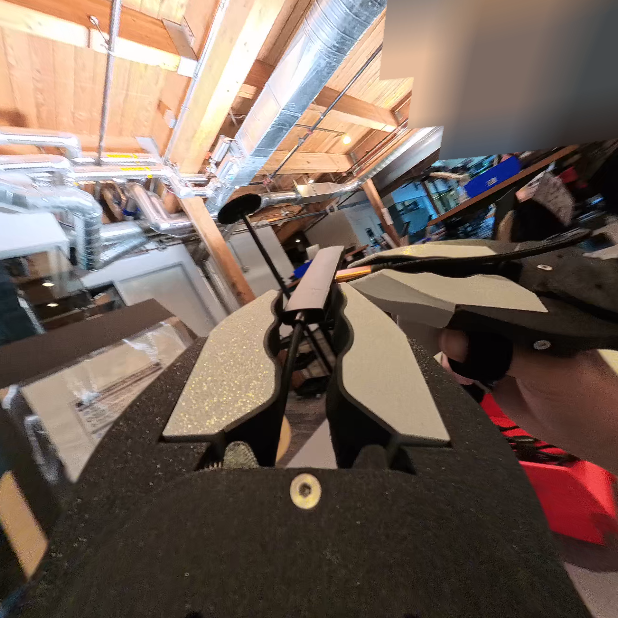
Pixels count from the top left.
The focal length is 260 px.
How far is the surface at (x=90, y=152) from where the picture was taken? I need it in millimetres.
~2596 mm
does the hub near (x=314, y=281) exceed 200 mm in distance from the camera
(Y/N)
N
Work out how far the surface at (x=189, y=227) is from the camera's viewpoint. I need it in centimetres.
~328.6 cm
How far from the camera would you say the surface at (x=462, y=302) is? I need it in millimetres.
~122 mm
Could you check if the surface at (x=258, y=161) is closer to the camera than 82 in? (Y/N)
N
